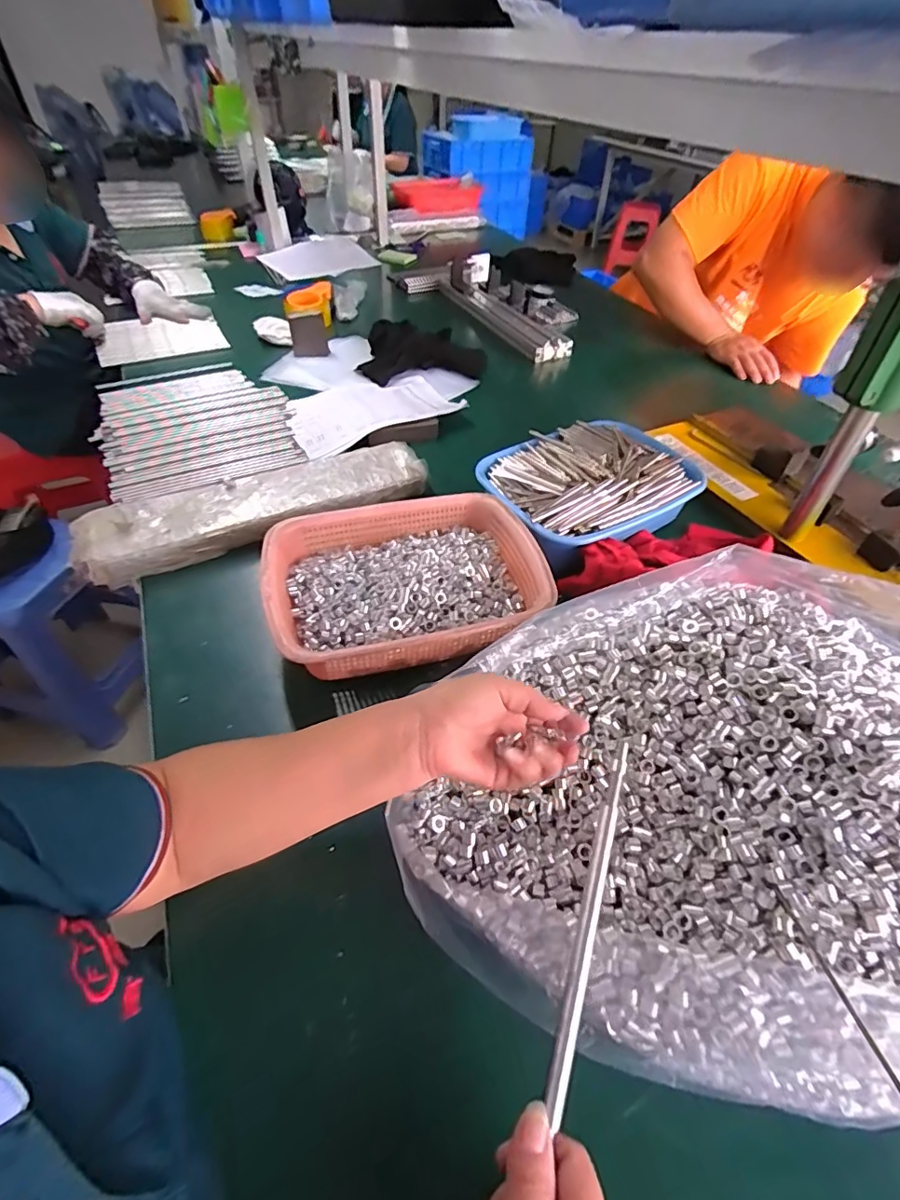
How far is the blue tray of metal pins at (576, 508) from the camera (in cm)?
72.6
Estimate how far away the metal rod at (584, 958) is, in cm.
32.4
